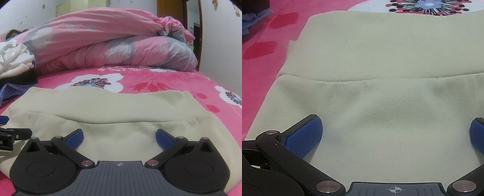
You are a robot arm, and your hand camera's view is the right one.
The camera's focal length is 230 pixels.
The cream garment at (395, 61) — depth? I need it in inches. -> 6.5 in from the camera.
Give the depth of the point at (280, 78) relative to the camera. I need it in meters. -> The camera is 0.170 m from the point at (280, 78).
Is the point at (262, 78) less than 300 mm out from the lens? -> Yep.
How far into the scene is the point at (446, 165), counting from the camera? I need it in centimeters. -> 11.7 cm from the camera.
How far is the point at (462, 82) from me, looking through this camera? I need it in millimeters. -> Roughly 145 mm from the viewpoint.
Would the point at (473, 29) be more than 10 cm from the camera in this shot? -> Yep.
